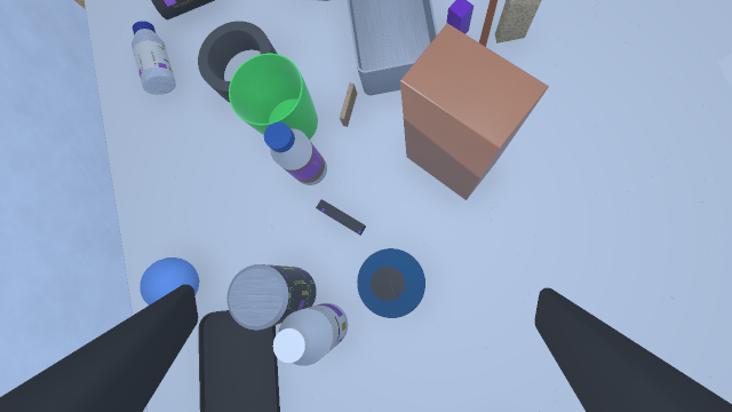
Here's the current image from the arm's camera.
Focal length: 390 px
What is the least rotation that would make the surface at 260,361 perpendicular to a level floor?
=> Approx. 90°
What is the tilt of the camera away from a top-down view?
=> Approx. 12°
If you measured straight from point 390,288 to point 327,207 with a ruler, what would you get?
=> Approx. 20 cm
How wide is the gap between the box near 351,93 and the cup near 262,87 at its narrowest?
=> Approx. 3 cm
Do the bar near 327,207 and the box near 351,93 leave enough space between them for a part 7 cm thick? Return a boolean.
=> True
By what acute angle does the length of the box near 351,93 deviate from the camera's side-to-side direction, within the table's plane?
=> Approx. 75°
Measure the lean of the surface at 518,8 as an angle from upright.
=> Approx. 0°
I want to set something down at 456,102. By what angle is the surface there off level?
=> Approx. 0°
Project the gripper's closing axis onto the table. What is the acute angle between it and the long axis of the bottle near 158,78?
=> Approx. 69°
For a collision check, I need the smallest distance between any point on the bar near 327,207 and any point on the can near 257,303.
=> Approx. 8 cm
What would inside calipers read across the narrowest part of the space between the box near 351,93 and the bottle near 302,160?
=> Approx. 5 cm
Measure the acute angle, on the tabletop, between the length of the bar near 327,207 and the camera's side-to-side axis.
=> Approx. 32°
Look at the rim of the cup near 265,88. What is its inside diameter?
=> Approx. 9 cm
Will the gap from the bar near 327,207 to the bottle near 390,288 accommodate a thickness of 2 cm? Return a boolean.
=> True
